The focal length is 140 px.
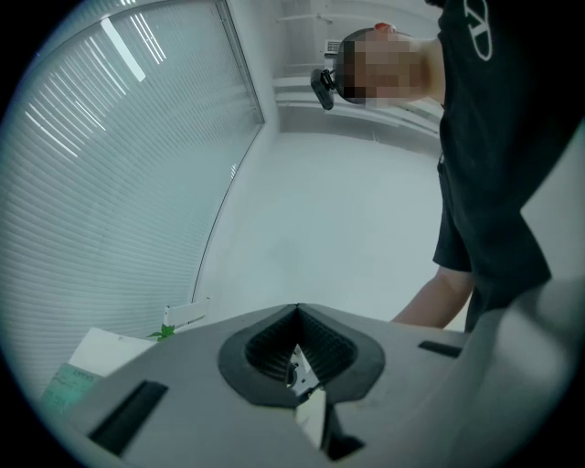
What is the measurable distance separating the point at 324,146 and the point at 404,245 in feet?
3.55

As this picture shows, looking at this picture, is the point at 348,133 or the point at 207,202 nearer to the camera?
the point at 207,202

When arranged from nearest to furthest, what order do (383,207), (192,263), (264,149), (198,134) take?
(198,134)
(192,263)
(383,207)
(264,149)

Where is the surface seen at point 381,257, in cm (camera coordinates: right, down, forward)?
(59.1, 15.7, 81.4)

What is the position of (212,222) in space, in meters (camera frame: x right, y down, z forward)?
(-0.495, -0.069, 0.781)

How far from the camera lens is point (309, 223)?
3.121 feet

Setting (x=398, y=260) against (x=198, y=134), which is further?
(x=398, y=260)

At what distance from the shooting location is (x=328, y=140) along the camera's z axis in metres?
1.18

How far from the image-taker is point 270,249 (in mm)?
933

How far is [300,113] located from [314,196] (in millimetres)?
1286

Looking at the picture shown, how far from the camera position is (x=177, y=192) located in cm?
53.2

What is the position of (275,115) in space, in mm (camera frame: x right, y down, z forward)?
(-172, -1205, 1142)

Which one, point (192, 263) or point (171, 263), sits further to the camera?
point (192, 263)

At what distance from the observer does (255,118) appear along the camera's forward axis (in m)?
0.94

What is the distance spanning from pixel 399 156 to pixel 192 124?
1.65 metres

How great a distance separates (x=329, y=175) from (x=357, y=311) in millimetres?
1014

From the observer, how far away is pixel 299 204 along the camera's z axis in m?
1.01

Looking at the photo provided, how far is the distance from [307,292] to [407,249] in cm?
75.5

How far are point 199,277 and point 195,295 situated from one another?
0.389ft

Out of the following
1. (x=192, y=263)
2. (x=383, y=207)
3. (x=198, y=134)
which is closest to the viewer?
(x=198, y=134)

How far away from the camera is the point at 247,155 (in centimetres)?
92.5

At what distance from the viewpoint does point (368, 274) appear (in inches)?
31.31

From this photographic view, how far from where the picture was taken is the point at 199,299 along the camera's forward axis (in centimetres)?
71.3
